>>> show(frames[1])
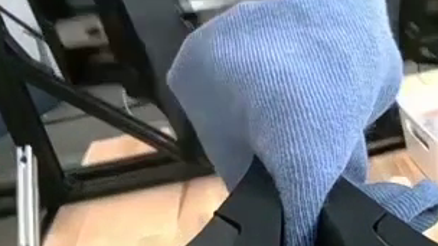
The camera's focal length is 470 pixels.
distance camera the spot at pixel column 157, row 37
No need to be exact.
The camera is 18 centimeters from the spot at pixel column 157, row 37.
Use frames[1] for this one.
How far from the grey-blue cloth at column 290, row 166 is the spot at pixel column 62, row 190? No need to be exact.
Approximately 68 centimeters.
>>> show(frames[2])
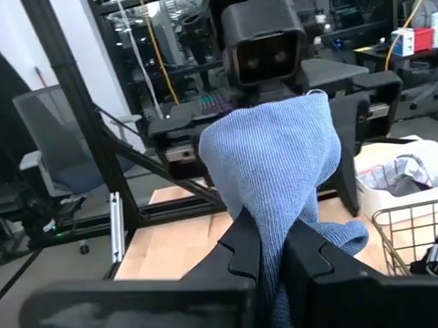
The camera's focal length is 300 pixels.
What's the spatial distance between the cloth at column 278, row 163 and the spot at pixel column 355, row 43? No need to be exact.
Roughly 401 centimeters.
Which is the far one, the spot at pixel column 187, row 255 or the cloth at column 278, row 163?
The spot at pixel column 187, row 255 sits farther back.
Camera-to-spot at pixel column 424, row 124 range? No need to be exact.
Looks like 273 centimeters.
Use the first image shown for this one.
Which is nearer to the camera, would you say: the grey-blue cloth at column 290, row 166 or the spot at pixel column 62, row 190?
The grey-blue cloth at column 290, row 166, by the look of it.
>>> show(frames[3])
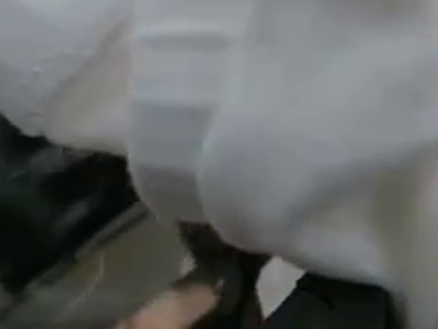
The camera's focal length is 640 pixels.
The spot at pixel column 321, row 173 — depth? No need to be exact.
The spot at pixel column 321, row 173 sits about 9 centimeters away.
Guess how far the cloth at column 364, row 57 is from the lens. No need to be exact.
I'd estimate 9 centimeters.
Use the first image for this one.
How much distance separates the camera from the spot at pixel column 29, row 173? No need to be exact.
The spot at pixel column 29, row 173 sits about 67 centimeters away.
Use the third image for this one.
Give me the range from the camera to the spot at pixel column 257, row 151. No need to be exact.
I'd say 9 centimeters.
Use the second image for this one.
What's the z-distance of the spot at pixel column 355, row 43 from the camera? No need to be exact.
The spot at pixel column 355, row 43 sits about 345 centimeters away.
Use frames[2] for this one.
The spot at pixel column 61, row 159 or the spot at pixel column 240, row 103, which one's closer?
That would be the spot at pixel column 240, row 103.
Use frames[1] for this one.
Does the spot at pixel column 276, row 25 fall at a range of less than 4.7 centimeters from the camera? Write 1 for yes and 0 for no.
0
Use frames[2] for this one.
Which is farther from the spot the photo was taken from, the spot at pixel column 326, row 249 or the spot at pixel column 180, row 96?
The spot at pixel column 180, row 96.
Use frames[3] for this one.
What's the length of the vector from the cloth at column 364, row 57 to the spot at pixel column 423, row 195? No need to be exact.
approx 2 centimeters
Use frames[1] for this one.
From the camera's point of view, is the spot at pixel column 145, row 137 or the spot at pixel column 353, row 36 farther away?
Looks like the spot at pixel column 145, row 137.
